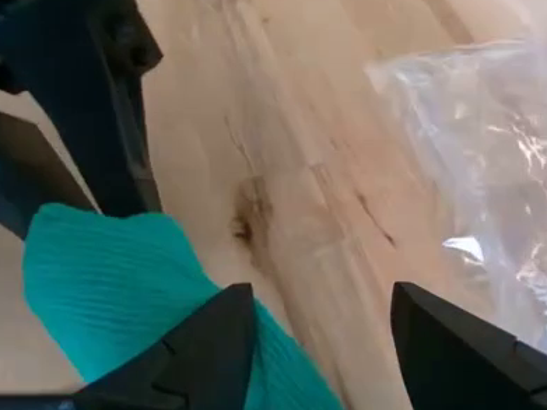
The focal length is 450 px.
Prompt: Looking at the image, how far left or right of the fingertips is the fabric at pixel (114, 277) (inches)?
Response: 1.9 in to the left

